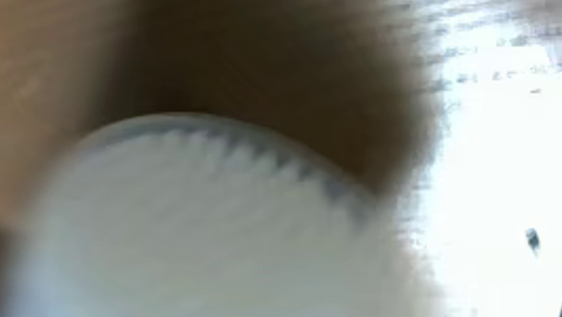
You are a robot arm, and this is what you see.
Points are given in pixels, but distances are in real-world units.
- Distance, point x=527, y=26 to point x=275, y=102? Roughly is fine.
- ~5 centimetres.
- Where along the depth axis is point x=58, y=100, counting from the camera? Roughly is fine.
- ~16 centimetres.
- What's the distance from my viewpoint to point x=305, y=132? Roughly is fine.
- ~15 centimetres.
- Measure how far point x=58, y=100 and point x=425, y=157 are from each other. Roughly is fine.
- ~8 centimetres.
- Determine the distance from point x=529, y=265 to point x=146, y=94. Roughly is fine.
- ~9 centimetres.
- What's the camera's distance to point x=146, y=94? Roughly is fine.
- ~15 centimetres.
